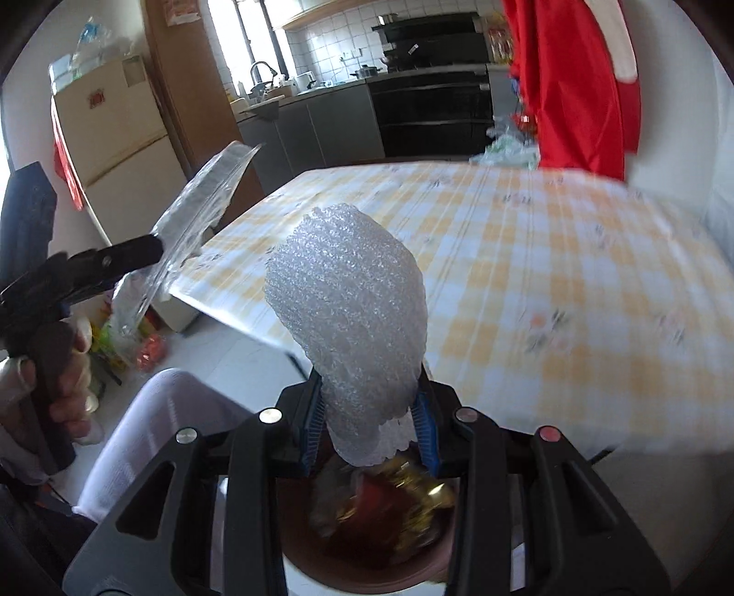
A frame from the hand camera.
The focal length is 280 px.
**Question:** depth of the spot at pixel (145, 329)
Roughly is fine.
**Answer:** The camera sees the spot at pixel (145, 329) at a depth of 46 in.

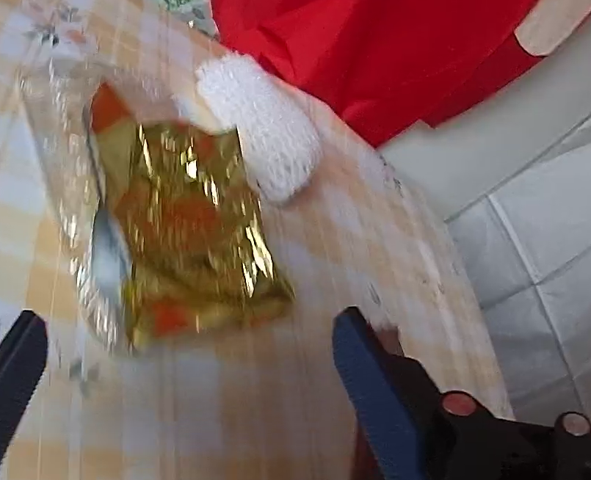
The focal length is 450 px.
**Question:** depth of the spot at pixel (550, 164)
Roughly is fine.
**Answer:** The camera sees the spot at pixel (550, 164) at a depth of 30 in.

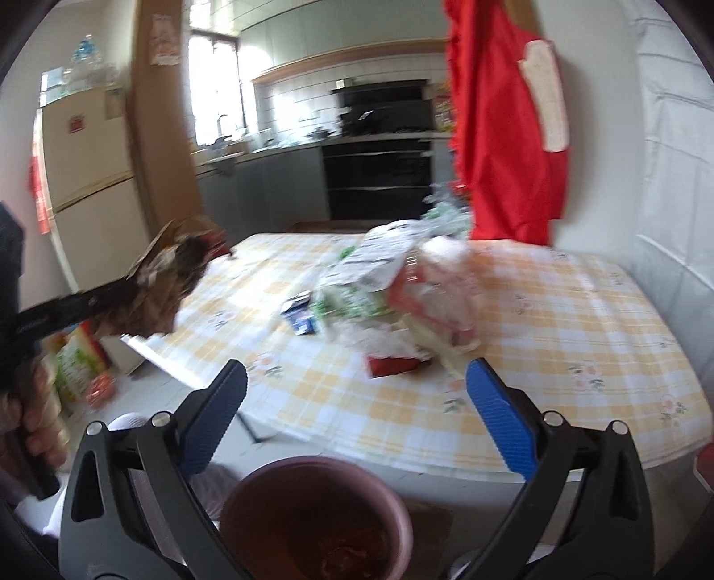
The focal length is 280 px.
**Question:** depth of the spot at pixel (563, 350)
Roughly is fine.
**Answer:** The camera sees the spot at pixel (563, 350) at a depth of 13 in.

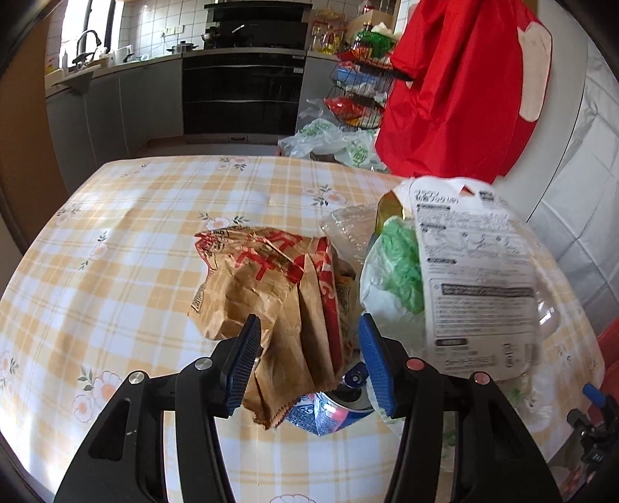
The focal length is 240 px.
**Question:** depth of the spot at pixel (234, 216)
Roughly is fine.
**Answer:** The camera sees the spot at pixel (234, 216) at a depth of 12 in.

